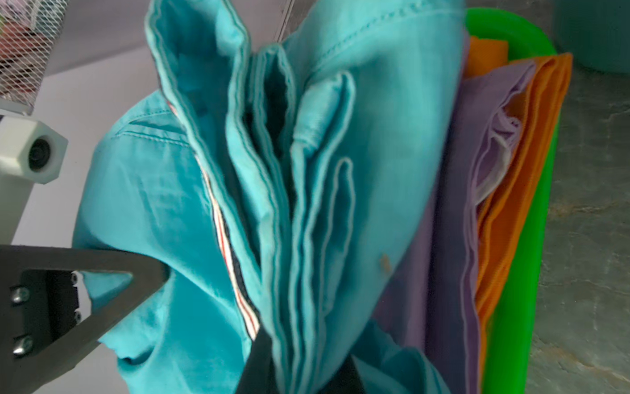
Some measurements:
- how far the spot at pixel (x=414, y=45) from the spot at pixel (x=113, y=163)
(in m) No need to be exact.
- approx 0.17 m
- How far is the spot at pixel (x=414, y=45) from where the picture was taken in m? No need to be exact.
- It's roughly 0.07 m from the lens.
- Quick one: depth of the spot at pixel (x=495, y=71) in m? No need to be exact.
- About 0.16 m.
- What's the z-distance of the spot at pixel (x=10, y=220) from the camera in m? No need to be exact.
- Around 0.16 m.
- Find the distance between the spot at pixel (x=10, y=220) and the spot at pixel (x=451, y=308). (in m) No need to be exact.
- roughly 0.24 m
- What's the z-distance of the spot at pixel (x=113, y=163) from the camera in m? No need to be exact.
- Looks like 0.16 m.
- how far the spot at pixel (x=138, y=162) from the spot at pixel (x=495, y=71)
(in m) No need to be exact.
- Around 0.20 m.
